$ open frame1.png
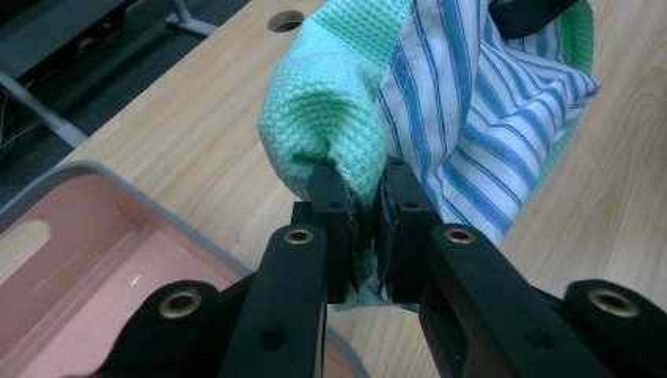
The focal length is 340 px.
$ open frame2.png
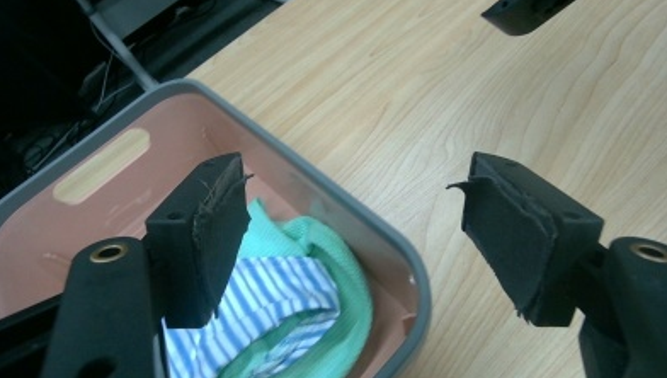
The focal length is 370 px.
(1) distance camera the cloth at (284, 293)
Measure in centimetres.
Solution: Approx. 22.8 cm
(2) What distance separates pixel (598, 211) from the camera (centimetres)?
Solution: Approx. 24.2 cm
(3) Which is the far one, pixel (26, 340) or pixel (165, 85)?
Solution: Pixel (165, 85)
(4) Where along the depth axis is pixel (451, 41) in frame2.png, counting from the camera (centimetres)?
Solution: Approx. 36.8 cm
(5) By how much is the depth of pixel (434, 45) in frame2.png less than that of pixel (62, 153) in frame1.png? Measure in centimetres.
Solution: 101.6 cm
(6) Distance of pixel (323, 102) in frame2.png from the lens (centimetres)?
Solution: Approx. 36.5 cm
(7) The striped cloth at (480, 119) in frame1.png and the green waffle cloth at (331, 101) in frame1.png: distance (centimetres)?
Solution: Approx. 7.1 cm
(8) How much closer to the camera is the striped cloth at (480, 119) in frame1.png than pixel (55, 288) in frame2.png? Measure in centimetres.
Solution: 15.0 cm
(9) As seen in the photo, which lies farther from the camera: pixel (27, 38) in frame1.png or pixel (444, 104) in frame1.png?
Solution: Pixel (27, 38) in frame1.png
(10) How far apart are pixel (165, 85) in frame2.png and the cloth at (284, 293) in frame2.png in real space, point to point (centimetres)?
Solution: Approx. 18.8 cm
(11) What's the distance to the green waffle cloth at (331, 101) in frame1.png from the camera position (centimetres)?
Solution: Approx. 9.2 cm
